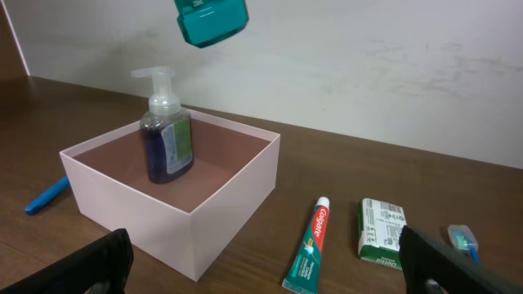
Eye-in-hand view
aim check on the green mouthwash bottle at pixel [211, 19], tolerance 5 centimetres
No
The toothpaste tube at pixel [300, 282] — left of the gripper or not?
No
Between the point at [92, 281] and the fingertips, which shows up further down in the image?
In the image, the point at [92, 281] appears further down.
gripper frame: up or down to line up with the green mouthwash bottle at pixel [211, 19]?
It's up.
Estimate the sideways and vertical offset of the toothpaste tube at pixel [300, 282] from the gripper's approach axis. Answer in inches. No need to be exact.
Move the gripper 2 inches right and 6 inches down.
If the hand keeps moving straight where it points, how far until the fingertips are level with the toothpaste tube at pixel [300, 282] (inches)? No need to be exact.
Estimated 4 inches.
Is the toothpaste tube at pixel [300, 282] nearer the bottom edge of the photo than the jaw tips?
Yes.
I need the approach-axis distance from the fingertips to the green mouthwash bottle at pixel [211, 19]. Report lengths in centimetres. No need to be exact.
That'd be 21 centimetres.
